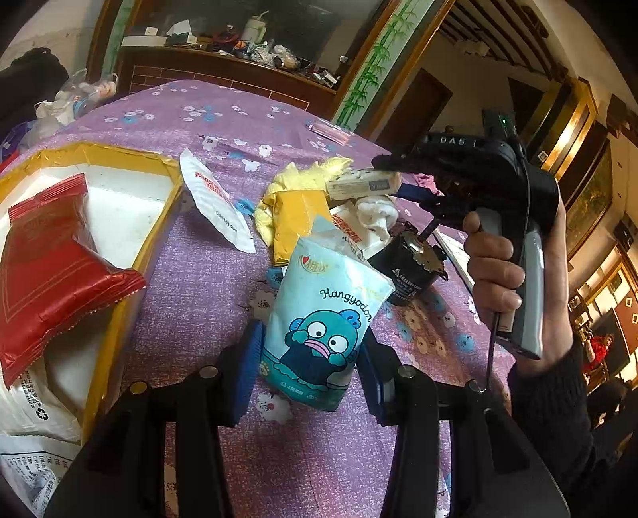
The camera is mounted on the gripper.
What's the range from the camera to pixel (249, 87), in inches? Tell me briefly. Measured from the camera, pixel (249, 87) is 35.6 in away.
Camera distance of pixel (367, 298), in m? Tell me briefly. Pixel (367, 298) lies at roughly 0.098 m from the camera.
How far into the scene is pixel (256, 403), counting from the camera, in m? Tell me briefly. The camera is separated from pixel (256, 403) by 0.117 m.
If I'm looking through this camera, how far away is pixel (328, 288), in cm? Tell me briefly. In this image, the depth of pixel (328, 288) is roughly 9.8 cm.
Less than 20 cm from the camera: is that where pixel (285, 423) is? Yes
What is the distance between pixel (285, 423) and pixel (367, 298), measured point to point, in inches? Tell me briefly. The actual distance between pixel (285, 423) and pixel (367, 298) is close to 3.3 in.
